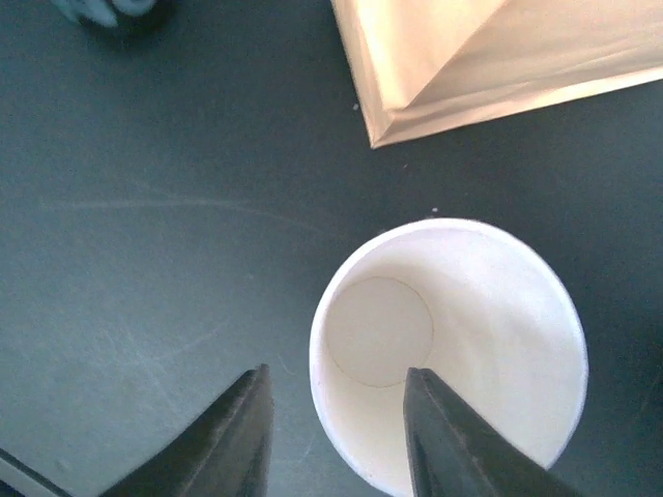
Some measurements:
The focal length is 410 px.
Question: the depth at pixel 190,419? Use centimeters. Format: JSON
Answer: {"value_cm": 21.8}

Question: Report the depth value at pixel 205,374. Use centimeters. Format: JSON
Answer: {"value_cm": 22.2}

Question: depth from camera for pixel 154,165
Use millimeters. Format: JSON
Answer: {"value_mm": 232}

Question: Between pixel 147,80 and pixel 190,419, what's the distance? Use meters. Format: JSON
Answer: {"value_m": 0.196}

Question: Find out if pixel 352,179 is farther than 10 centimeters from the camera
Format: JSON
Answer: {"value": true}

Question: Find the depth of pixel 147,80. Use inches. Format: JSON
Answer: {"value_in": 9.4}

